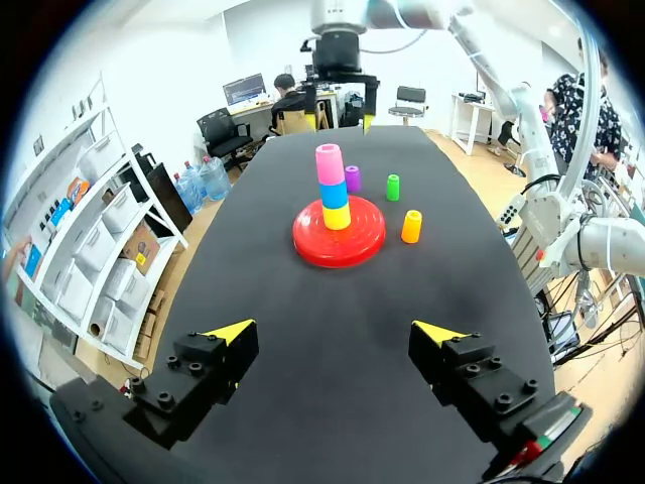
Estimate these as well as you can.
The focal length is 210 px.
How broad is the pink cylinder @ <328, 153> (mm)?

Probably around 36mm.

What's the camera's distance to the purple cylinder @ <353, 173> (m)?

0.455m or so.

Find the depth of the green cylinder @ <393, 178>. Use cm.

It's roughly 41.2cm from the lens.

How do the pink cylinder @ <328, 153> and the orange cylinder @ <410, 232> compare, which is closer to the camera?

The pink cylinder, I think.

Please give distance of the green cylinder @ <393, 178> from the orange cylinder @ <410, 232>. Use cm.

The distance is about 13.3cm.

